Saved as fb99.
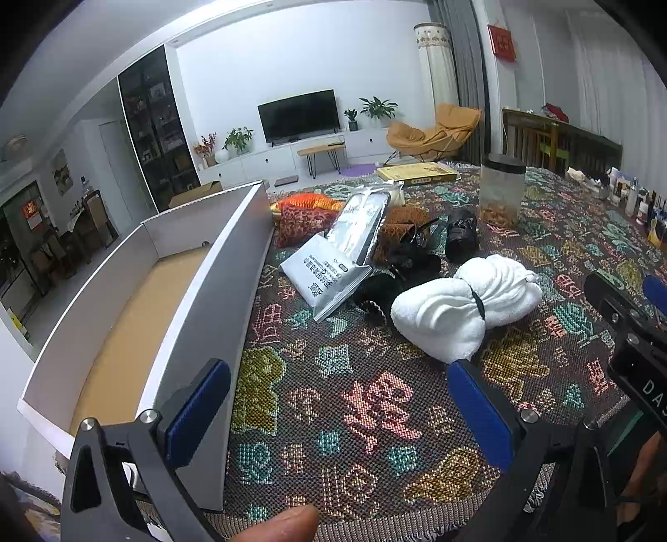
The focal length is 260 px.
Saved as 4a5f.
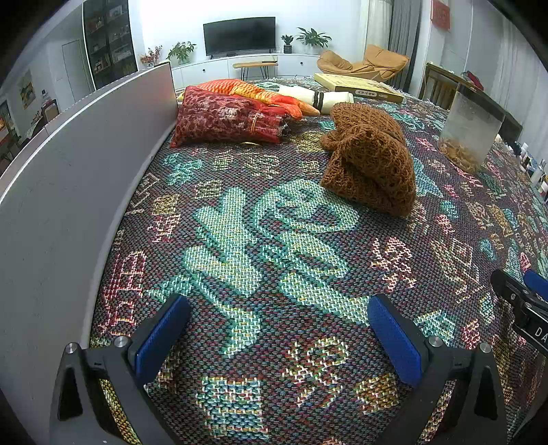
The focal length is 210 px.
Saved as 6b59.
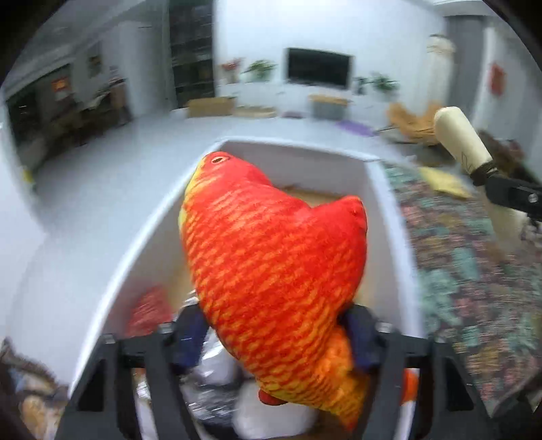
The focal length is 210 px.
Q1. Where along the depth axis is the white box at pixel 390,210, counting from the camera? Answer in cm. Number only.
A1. 26.8

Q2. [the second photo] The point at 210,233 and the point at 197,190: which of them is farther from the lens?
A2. point at 197,190

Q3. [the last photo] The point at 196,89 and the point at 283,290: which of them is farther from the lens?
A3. point at 196,89

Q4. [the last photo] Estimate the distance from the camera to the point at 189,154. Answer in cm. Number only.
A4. 169.6

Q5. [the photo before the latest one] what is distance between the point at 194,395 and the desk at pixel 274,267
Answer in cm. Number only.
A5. 8.7

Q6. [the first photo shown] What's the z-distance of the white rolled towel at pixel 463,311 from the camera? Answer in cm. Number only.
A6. 20.0

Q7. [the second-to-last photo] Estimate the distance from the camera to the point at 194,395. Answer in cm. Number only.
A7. 7.8

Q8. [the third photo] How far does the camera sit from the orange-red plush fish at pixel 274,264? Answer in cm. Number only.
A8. 7.9

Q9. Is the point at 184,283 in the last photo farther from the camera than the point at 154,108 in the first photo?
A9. no

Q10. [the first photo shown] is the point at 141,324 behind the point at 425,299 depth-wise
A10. yes

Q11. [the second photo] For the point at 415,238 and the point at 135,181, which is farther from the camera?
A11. point at 135,181

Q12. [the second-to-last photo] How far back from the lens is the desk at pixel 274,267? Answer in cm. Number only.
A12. 12.4

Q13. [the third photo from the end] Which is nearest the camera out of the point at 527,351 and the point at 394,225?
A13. point at 527,351

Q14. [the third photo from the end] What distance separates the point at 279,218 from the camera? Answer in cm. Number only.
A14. 47.9

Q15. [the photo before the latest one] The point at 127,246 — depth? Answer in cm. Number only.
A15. 13.1

